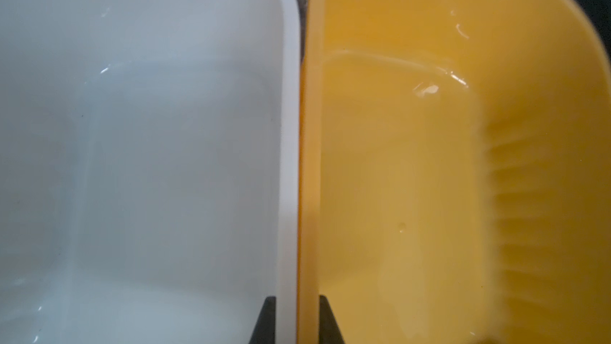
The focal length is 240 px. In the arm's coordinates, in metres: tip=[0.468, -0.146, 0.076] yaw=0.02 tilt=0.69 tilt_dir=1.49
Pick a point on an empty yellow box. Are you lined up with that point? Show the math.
Empty yellow box: pixel (310, 181)
Spot straight below the gripper: (294, 310)
Gap right in the image ≈ 0.003 m
Gap up in the image ≈ 0.043 m
Image right, in the arm's axes = (cos(yaw), sin(yaw)) = (cos(0.02), sin(0.02)) = (1.000, 0.020)
Image up, in the arm's axes = (-sin(yaw), cos(yaw)) = (-0.020, 1.000)
Move = gap right · image right + gap up · image up = 0.003 · (1.000, 0.020) + 0.043 · (-0.020, 1.000) = (0.002, 0.043) m
Target = tip + move = (0.468, -0.146) + (0.002, 0.043) = (0.470, -0.103) m
Length of the move = √(0.002² + 0.043²) = 0.043 m
Lined up (within 0.02 m)? 0.043 ≥ 0.02, so no
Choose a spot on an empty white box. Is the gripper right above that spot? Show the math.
Empty white box: pixel (288, 181)
Spot straight below the gripper: (294, 310)
Gap right in the image ≈ -0.004 m
Gap up in the image ≈ 0.042 m
Image right, in the arm's axes = (cos(yaw), sin(yaw)) = (cos(0.02), sin(0.02)) = (1.000, 0.020)
Image up, in the arm's axes = (-sin(yaw), cos(yaw)) = (-0.020, 1.000)
Move = gap right · image right + gap up · image up = -0.004 · (1.000, 0.020) + 0.042 · (-0.020, 1.000) = (-0.005, 0.042) m
Target = tip + move = (0.468, -0.146) + (-0.005, 0.042) = (0.463, -0.104) m
Length of the move = √((-0.005)² + 0.042²) = 0.042 m
Lined up (within 0.02 m)? 0.042 ≥ 0.02, so no
